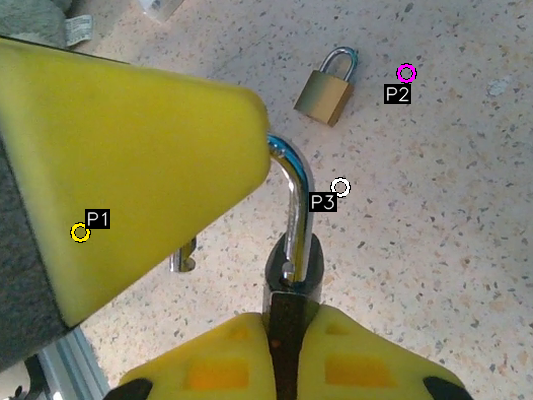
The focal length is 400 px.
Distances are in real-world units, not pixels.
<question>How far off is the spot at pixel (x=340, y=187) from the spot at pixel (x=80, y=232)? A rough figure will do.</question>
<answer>approximately 168 millimetres</answer>
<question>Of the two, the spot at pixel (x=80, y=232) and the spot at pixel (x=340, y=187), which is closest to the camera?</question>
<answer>the spot at pixel (x=80, y=232)</answer>
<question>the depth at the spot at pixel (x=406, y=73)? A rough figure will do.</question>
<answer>approximately 195 millimetres</answer>
